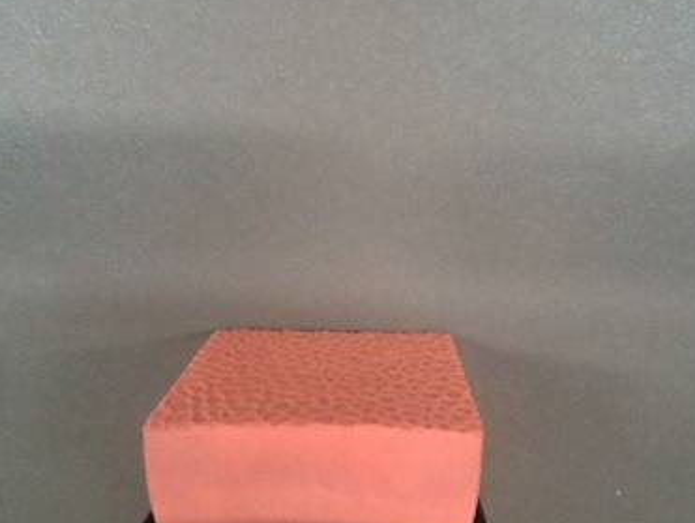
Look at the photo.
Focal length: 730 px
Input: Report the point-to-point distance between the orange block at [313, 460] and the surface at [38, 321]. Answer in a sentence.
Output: The actual distance between the orange block at [313, 460] and the surface at [38, 321] is close to 9.2 cm.
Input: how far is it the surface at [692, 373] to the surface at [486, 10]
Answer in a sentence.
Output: The distance from the surface at [692, 373] to the surface at [486, 10] is 10.1 cm.
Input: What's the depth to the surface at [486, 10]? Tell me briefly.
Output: The surface at [486, 10] sits 16.2 cm from the camera.
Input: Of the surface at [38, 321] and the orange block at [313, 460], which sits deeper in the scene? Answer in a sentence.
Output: Between the surface at [38, 321] and the orange block at [313, 460], the greater distance from the camera belongs to the surface at [38, 321].
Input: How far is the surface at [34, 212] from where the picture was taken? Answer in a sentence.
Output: The surface at [34, 212] appears at a camera distance of 17.7 cm.
